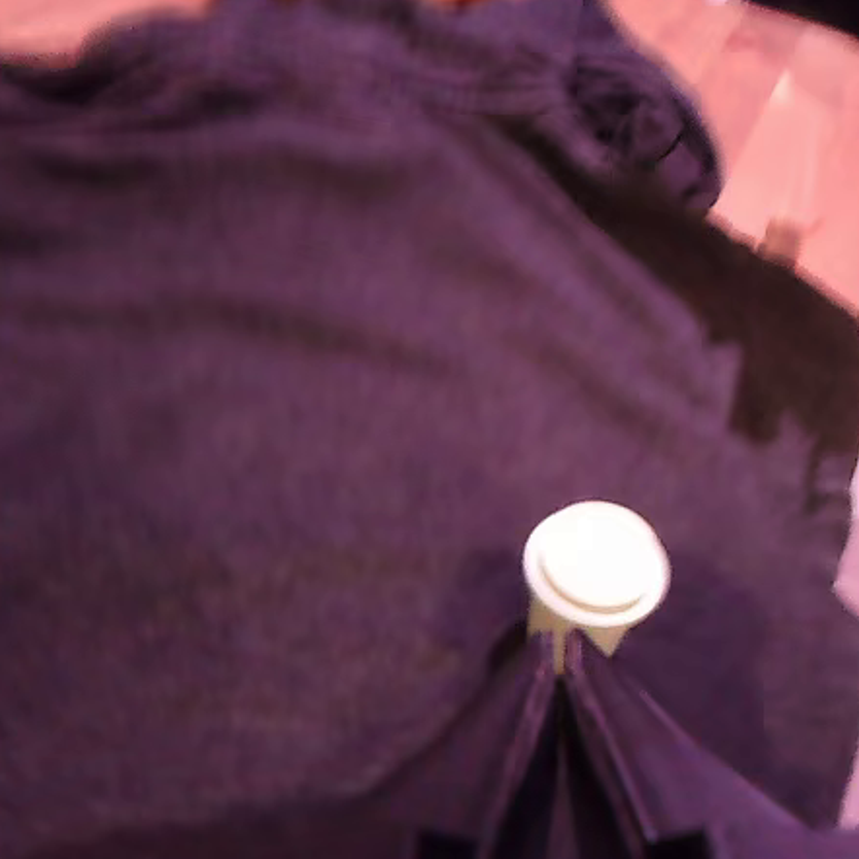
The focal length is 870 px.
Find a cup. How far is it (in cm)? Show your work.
Location: (595, 558)
Endpoints: (529, 622), (653, 531)
Size in pixels = √((653 - 529)² + (622 - 531)²) = 154 px
Actual size ≈ 4.1 cm
Depth = focal length × actual size / size in pixels = 870 × 4.1 / 154 = 23.2 cm
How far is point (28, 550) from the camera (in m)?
0.239
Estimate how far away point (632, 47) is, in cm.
45.5
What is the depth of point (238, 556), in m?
0.250
